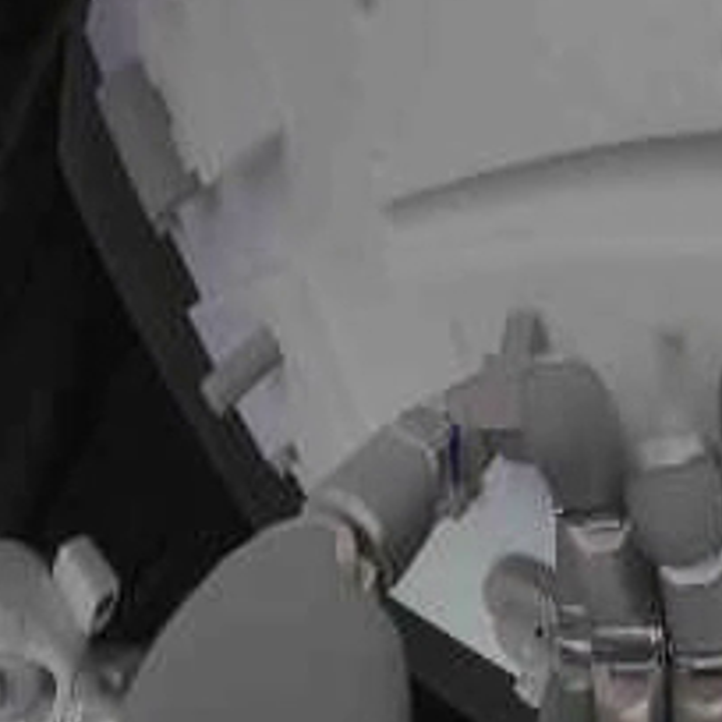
point column 196, row 207 depth (from camera) - 26.9cm
camera range to point column 603, row 256 - 9.4cm
3D dist point column 267, row 323 to point column 709, row 284 - 19.0cm
depth reading for point column 688, row 415 - 9.0cm
point column 603, row 256 / point column 688, row 415 distance - 3.4cm
